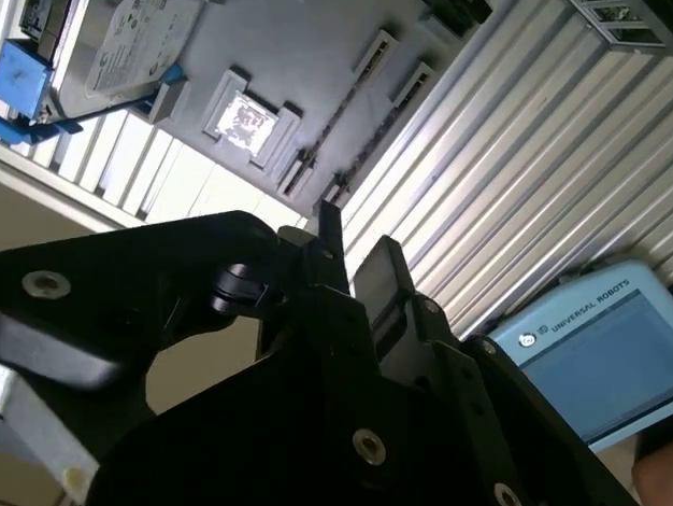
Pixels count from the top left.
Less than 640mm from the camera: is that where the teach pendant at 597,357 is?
yes
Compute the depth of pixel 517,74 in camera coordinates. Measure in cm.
32.9cm
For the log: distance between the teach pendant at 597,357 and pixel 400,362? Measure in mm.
410mm
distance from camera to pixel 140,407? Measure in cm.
6.7cm
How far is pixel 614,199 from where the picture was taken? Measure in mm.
378mm
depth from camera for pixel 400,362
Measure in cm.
10.9cm
